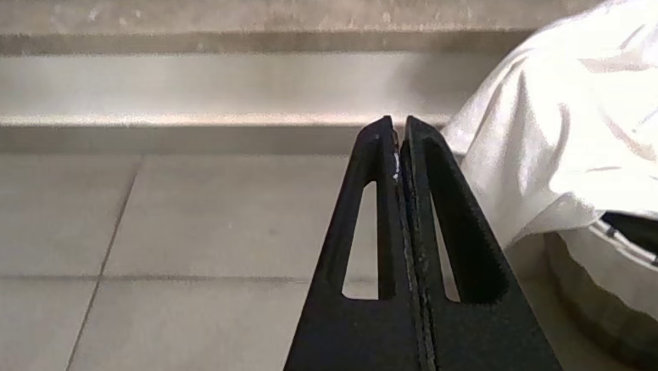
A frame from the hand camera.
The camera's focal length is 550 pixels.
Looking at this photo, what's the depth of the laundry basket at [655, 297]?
About 508 mm.
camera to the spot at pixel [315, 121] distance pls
About 924 mm.
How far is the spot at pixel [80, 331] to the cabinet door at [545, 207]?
Not found.
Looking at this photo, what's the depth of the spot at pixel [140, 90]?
About 905 mm.
